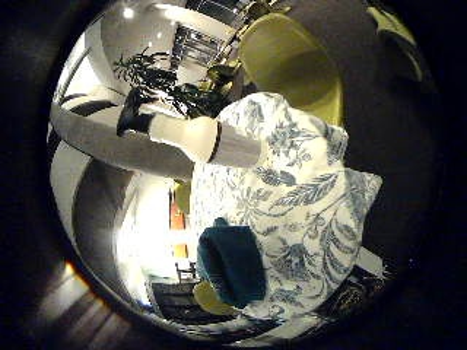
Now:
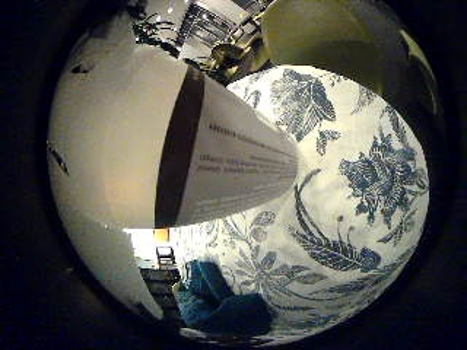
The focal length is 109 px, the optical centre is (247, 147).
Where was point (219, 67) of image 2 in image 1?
[215, 86]
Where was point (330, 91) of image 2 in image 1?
[263, 108]
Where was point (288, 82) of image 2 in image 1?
[249, 106]
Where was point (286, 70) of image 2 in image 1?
[249, 99]
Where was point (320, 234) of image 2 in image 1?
[262, 168]
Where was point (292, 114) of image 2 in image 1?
[250, 123]
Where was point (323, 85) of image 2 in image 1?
[261, 106]
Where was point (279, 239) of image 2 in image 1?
[250, 178]
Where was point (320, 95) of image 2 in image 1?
[260, 111]
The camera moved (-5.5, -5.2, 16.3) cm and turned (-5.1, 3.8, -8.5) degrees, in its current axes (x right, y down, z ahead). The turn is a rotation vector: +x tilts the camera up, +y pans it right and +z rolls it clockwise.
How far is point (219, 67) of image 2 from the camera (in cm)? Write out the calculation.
In image 1: (215, 86)
Lens distortion: too large to triangulate
Depth ~ 224.5 cm
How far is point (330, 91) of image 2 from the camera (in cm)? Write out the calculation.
In image 1: (263, 108)
Lens distortion: too large to triangulate
Depth ~ 9.6 cm
